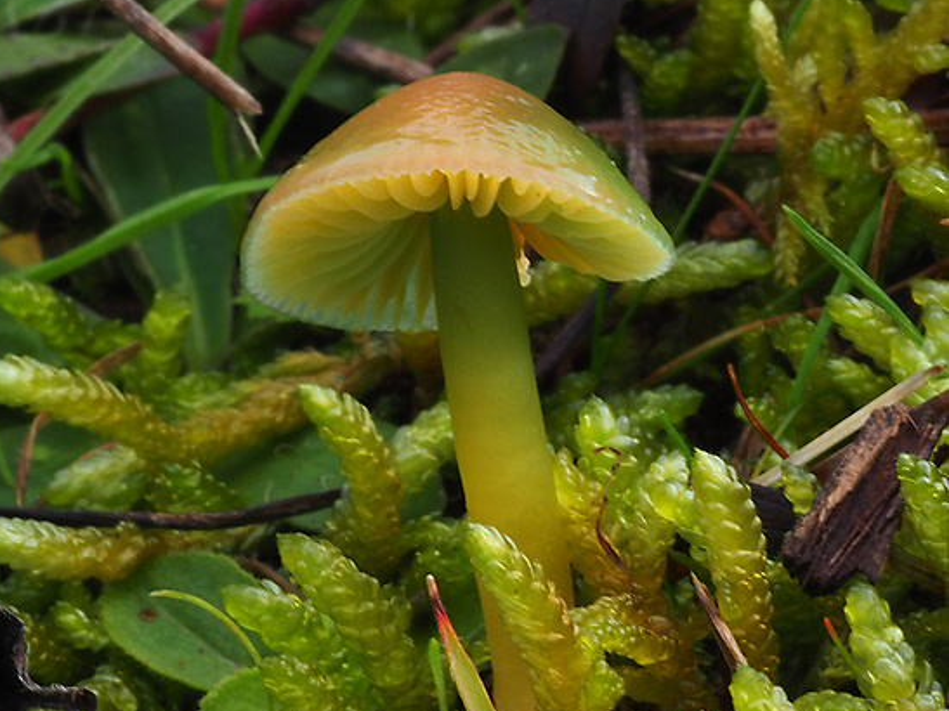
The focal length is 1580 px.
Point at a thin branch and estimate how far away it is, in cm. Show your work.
Pixel: (365, 56)
Edge pixels: (287, 30), (432, 73)
Size in pixels = √((432 − 287)² + (73 − 30)²) = 151 px
True size ≈ 1.3 cm
Depth = focal length × true size ÷ size in pixels = 1580 × 1.3 ÷ 151 = 13.6 cm
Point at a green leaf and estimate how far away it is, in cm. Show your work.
Pixel: (158, 172)
Edge pixels: (137, 96), (221, 356)
Size in pixels = √((221 − 137)² + (356 − 96)²) = 273 px
True size ≈ 2.3 cm
Depth = focal length × true size ÷ size in pixels = 1580 × 2.3 ÷ 273 = 13.3 cm
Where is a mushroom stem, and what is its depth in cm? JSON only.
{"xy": [498, 418], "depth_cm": 9.3}
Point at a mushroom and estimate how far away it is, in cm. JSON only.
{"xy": [457, 276], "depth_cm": 9.2}
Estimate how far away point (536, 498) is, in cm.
9.3
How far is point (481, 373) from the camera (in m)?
0.09
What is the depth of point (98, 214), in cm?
13.8
